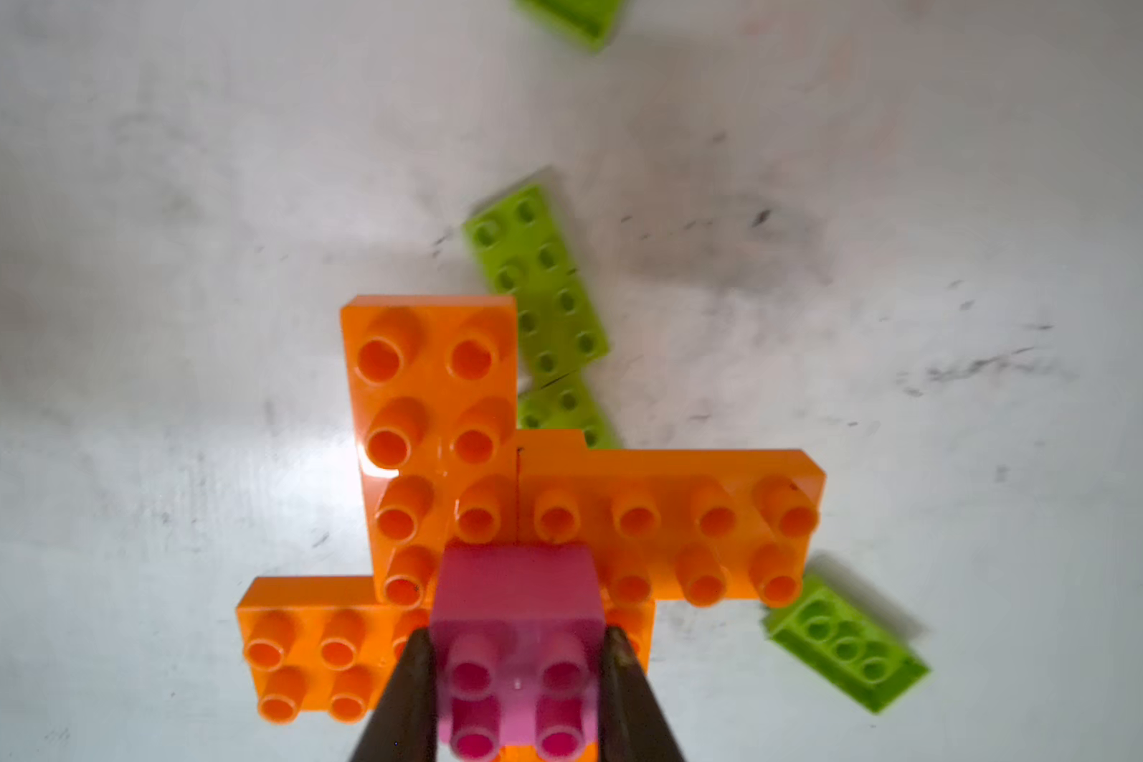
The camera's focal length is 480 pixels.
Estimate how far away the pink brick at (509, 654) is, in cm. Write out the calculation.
Real size: about 3.0 cm
Opposite edges: (436, 655), (600, 653)
Size in pixels = sqrt((600 - 436)^2 + (655 - 653)^2) = 164 px
Distance from the camera = focal length * real size / size in pixels = 480 * 3.0 / 164 = 8.8 cm
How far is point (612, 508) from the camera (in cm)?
10.3
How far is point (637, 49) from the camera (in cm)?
16.8
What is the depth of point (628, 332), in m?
0.193
